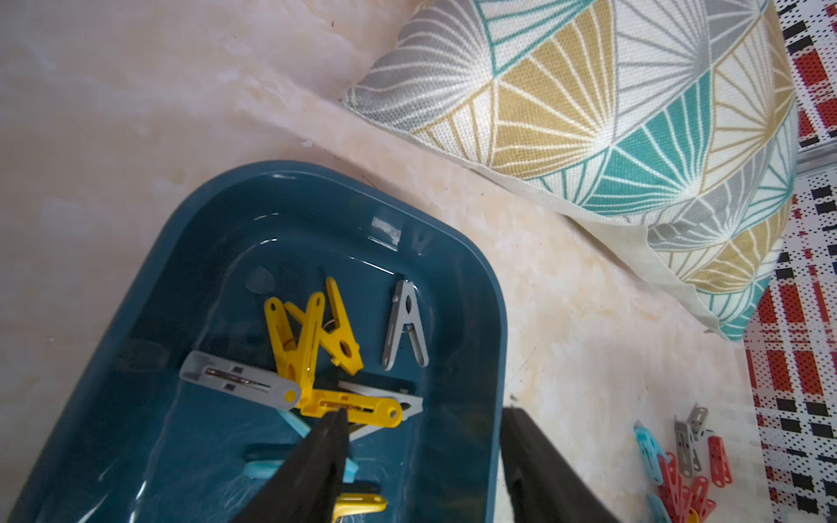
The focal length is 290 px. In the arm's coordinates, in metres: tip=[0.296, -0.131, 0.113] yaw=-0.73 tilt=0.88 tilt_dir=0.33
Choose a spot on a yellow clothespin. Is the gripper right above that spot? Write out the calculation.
Yellow clothespin: at (338, 342)
Where the gripper would land: (348, 392)
Offset right in the picture ≈ -0.006 m
Offset up in the picture ≈ 0.024 m
Picture right, in the arm's axes = (cos(yaw), sin(yaw)) = (cos(-0.73), sin(-0.73)) = (0.745, -0.667)
Picture up, in the arm's axes = (-sin(yaw), cos(yaw)) = (0.667, 0.745)
Move = offset right · picture right + offset up · picture up = -0.006 · (0.745, -0.667) + 0.024 · (0.667, 0.745) = (0.012, 0.022) m
New position = tip + move = (0.296, -0.131) + (0.012, 0.022) = (0.308, -0.109) m
Distance to move = √(0.012² + 0.022²) = 0.025 m
Lined up (within 0.02 m)? 0.025 ≥ 0.02, so no
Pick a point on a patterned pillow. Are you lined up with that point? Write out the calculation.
Patterned pillow: at (620, 107)
Where the gripper would land: (348, 392)
Offset right in the picture ≈ 0.108 m
Offset up in the picture ≈ 0.140 m
Picture right, in the arm's axes = (cos(yaw), sin(yaw)) = (cos(-0.73), sin(-0.73)) = (0.745, -0.667)
Picture up, in the arm's axes = (-sin(yaw), cos(yaw)) = (0.667, 0.745)
Move = offset right · picture right + offset up · picture up = 0.108 · (0.745, -0.667) + 0.140 · (0.667, 0.745) = (0.174, 0.032) m
New position = tip + move = (0.296, -0.131) + (0.174, 0.032) = (0.470, -0.099) m
Distance to move = √(0.174² + 0.032²) = 0.177 m
Lined up (within 0.02 m)? 0.177 ≥ 0.02, so no
